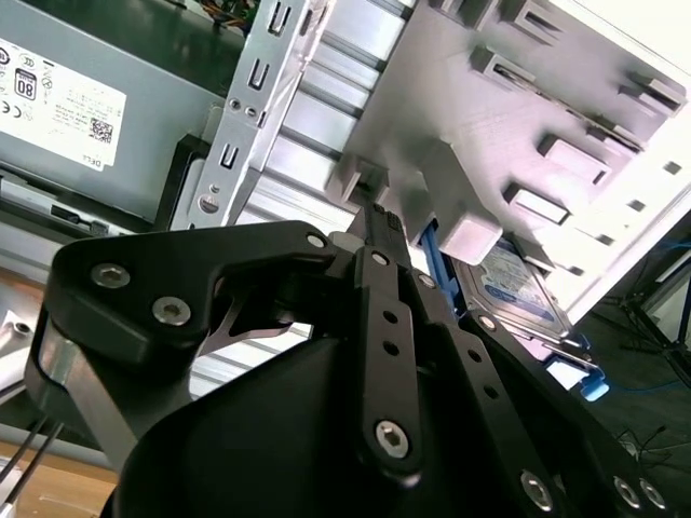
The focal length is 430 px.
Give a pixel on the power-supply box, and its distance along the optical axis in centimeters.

<65, 108>, 19.2 cm

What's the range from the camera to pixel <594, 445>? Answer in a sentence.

That's 8.7 cm.

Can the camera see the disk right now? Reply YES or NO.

YES.

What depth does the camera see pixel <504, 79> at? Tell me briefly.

Looks like 30.0 cm.

